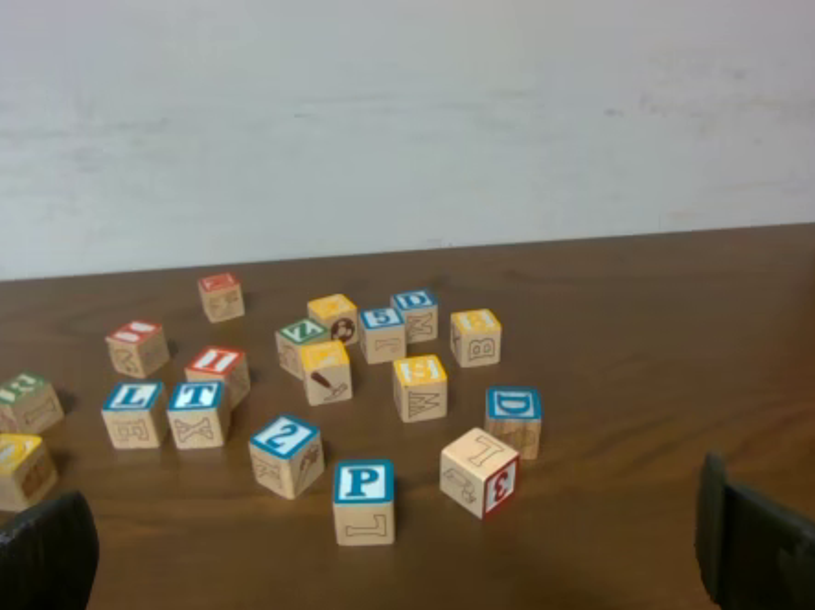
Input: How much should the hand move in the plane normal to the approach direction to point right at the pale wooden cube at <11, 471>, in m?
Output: You'd move 0.203 meters left and 0.129 meters down.
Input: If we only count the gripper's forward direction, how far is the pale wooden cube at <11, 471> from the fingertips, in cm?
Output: Roughly 18.2 centimeters ahead of the tips.
